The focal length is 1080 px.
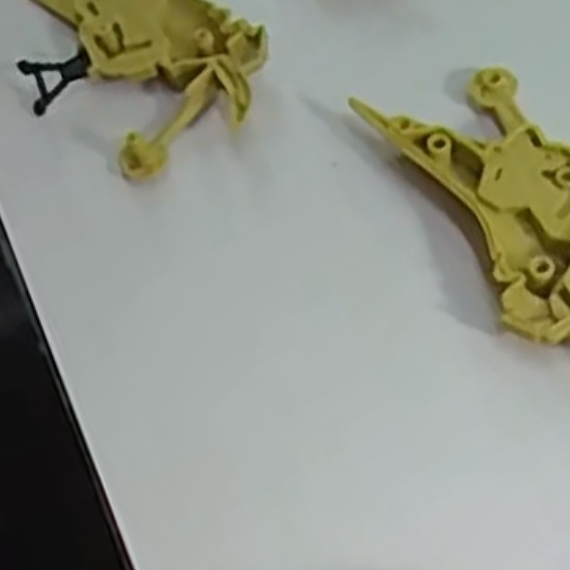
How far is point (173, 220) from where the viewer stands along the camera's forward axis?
1.011 feet

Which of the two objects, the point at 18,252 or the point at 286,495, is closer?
the point at 286,495

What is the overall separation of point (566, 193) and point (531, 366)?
4.9 centimetres

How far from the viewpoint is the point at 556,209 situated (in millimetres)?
283

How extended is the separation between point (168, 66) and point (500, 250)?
0.371 ft

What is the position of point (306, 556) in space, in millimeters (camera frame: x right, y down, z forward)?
(5, 63, 254)

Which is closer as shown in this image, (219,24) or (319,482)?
(319,482)

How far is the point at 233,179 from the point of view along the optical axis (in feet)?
1.019

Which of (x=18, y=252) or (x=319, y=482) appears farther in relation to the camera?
(x=18, y=252)

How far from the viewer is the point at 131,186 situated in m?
0.316

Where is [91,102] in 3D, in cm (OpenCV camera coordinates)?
(-5.7, -5.5, 32.8)

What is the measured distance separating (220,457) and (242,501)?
0.012 m

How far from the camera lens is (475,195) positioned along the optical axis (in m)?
0.289

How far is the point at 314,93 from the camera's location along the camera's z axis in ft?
1.064

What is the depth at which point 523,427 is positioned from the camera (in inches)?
10.35

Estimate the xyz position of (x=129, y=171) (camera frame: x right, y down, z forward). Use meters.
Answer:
(-0.044, -0.032, 0.314)

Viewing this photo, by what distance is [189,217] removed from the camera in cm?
30.6

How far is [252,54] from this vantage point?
314 mm

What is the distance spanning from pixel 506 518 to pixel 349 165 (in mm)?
111

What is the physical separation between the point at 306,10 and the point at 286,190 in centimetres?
7.0

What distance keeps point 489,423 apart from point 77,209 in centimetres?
13.3
